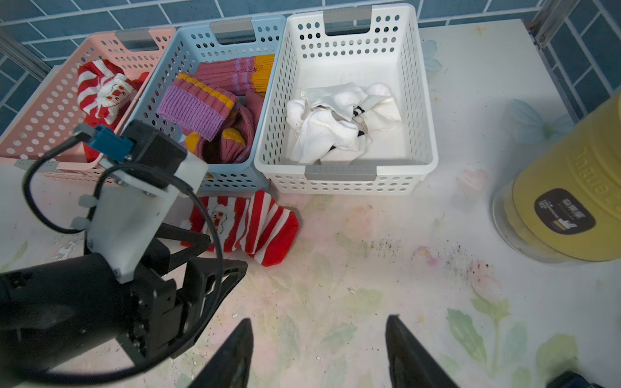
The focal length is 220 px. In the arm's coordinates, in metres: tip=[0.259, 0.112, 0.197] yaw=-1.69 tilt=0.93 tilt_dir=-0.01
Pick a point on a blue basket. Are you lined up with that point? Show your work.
Blue basket: at (232, 181)
Going straight down, the gripper lands at: (337, 321)
Error right in the image ~ -0.143 m
Error up in the image ~ 0.165 m
Image right, in the arm's axes = (cos(yaw), sin(yaw)) = (cos(-1.69), sin(-1.69)) = (-0.119, -0.993)
Image up, in the arm's axes = (-sin(yaw), cos(yaw)) = (0.993, -0.119)
Move = error right * image right + error up * image up = -0.143 * (-0.119, -0.993) + 0.165 * (0.993, -0.119) = (0.181, 0.122) m
New position = tip + move = (0.259, 0.112) + (0.181, 0.122) = (0.440, 0.234) m
Length of the move = sqrt(0.181**2 + 0.122**2) = 0.218 m
Lined up (within 0.02 m)? 0.218 >= 0.02, so no
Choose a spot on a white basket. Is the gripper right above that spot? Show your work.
White basket: at (430, 134)
Going straight down, the gripper lands at: (337, 321)
Error right in the image ~ 0.117 m
Error up in the image ~ 0.179 m
Image right, in the arm's axes = (cos(yaw), sin(yaw)) = (cos(-1.69), sin(-1.69)) = (-0.119, -0.993)
Image up, in the arm's axes = (-sin(yaw), cos(yaw)) = (0.993, -0.119)
Move = error right * image right + error up * image up = 0.117 * (-0.119, -0.993) + 0.179 * (0.993, -0.119) = (0.164, -0.137) m
New position = tip + move = (0.259, 0.112) + (0.164, -0.137) = (0.423, -0.025) m
Length of the move = sqrt(0.164**2 + (-0.137)**2) = 0.214 m
Lined up (within 0.02 m)? 0.214 >= 0.02, so no
